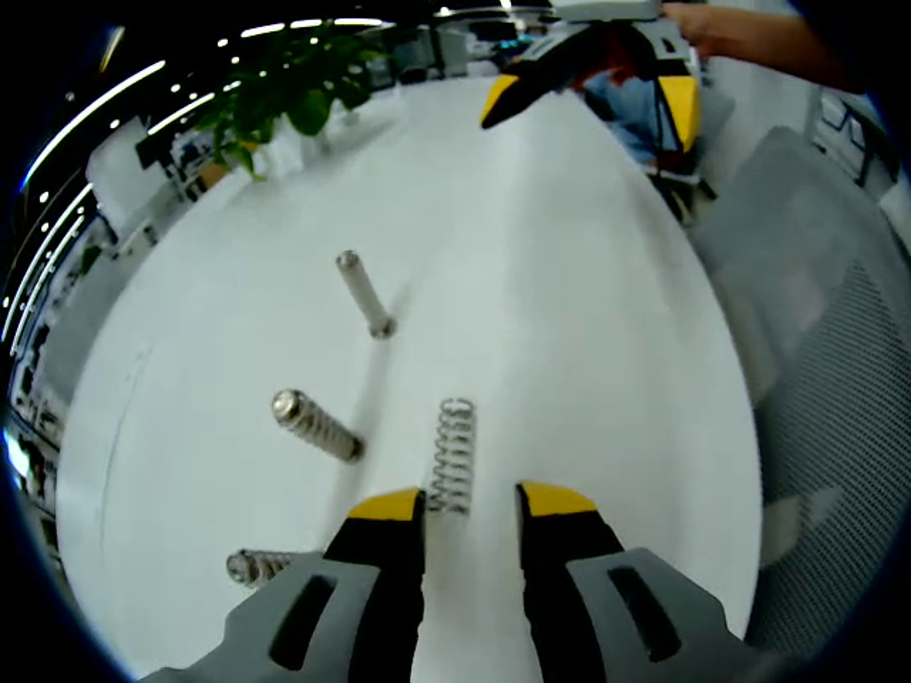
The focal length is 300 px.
**Find the distance between the spring near 450,480 and the camera. (in centimetres) Return JSON.**
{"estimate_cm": 12.6}

**How wide must the gripper open to fit around the spring near 450,480? (in centimetres) Return JSON.**
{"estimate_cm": 1.6}

